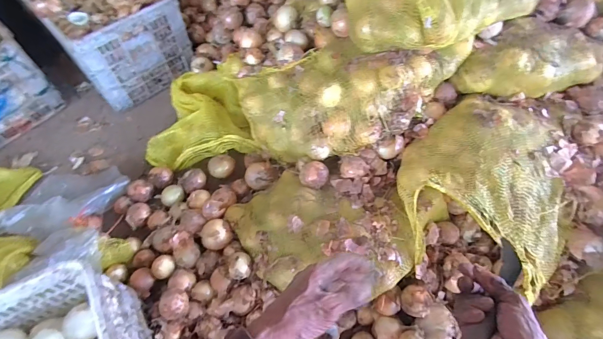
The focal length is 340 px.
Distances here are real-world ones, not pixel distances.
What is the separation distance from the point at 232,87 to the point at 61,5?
0.53m

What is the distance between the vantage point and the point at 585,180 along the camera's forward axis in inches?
28.92

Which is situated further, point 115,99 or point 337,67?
point 115,99

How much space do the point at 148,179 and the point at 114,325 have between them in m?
0.45

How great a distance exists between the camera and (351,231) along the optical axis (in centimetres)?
73.5

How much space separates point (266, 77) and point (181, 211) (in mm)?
415

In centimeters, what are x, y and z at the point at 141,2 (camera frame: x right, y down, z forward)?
(-46.4, -48.4, 98.9)

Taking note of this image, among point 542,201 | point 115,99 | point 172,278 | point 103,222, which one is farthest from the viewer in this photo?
point 115,99

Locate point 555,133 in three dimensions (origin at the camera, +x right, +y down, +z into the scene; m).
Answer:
(0.576, -0.081, 0.776)

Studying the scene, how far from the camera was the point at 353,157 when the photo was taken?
82.9cm

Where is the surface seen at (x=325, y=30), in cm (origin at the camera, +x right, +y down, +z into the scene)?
(6.2, -36.4, 89.6)

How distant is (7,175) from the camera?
0.98 meters

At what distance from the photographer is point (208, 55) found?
3.992 ft

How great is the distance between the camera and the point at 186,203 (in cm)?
93.3

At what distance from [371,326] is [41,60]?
1458mm

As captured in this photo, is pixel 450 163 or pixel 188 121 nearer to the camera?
pixel 450 163

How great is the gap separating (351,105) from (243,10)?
613 millimetres

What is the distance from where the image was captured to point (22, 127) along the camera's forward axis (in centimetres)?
107.4

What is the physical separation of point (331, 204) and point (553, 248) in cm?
46.4

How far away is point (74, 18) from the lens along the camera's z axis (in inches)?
37.32

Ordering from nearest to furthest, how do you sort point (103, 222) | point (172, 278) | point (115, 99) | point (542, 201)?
point (542, 201), point (172, 278), point (103, 222), point (115, 99)

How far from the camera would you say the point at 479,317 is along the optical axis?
36.3 cm
